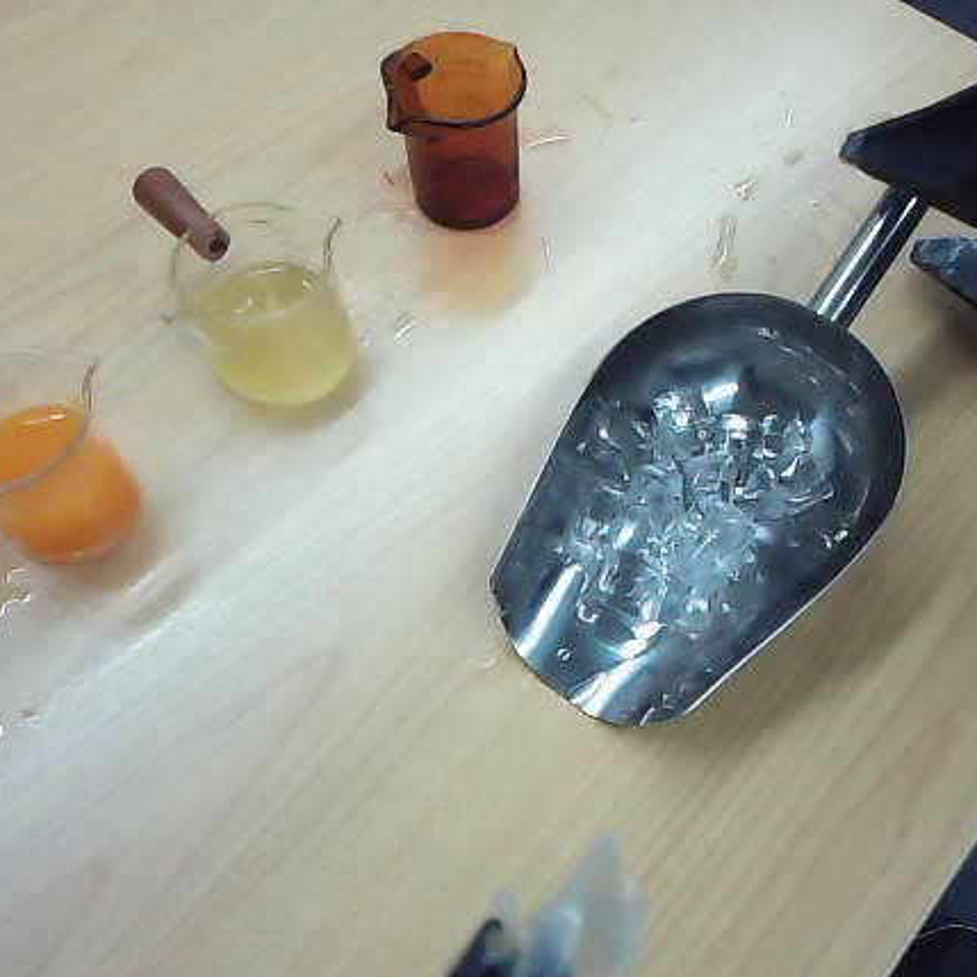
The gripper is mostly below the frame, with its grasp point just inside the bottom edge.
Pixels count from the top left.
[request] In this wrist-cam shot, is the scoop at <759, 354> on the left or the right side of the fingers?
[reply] Right
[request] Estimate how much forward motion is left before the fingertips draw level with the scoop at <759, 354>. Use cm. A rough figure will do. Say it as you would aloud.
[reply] Thirty-two centimetres
